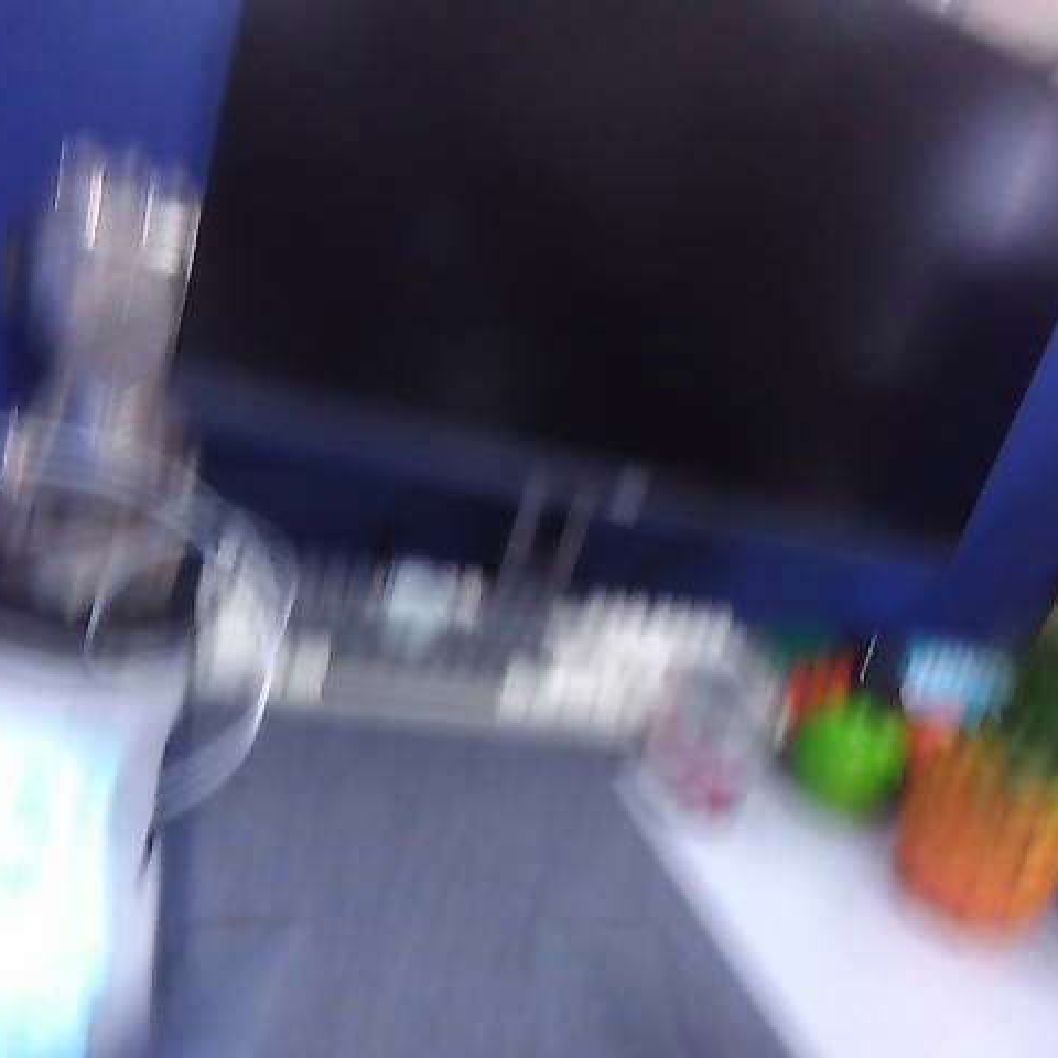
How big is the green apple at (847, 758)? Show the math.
True span ≈ 8.4 cm
Edge pixels: (825, 804), (876, 701)
Apparent span = √((876 − 825)² + (804 − 701)²) = 115 px
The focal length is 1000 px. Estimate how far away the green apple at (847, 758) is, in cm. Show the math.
Depth = focal length × true span / apparent span = 1000 × 8.4 / 115 = 73.0 cm
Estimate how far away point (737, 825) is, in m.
0.66
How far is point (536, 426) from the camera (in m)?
0.65
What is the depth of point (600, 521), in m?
0.83
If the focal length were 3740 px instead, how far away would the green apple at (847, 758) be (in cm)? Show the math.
Depth = focal length × true span / apparent span = 3740 × 8.4 / 115 = 273.2 cm
